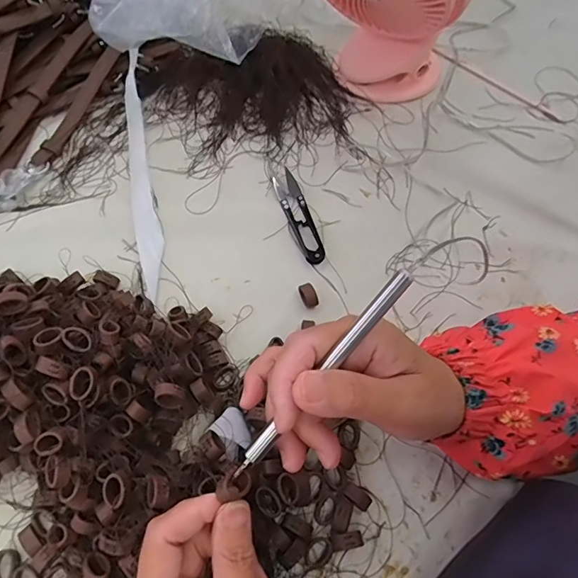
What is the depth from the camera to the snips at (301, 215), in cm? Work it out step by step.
Edge pixels: (283, 168), (322, 262)
True size across the line of sight ≈ 9.4 cm
Size in pixels = √((322 − 283)² + (262 − 168)²) = 102 px
Focal length ≈ 450 px
Distance from the camera = focal length × true size / size in pixels = 450 × 9.4 / 102 = 41.5 cm
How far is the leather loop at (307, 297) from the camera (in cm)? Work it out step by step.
Edge pixels: (304, 283), (314, 308)
True size across the line of sight ≈ 2.2 cm
Size in pixels = √((314 − 304)² + (308 − 283)²) = 27 px
Distance from the camera = focal length × true size / size in pixels = 450 × 2.2 / 27 = 36.7 cm
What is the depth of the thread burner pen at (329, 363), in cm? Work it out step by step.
Edge pixels: (407, 272), (232, 479)
True size across the line of sight ≈ 13.7 cm
Size in pixels = √((407 − 232)² + (479 − 272)²) = 271 px
Distance from the camera = focal length × true size / size in pixels = 450 × 13.7 / 271 = 22.7 cm
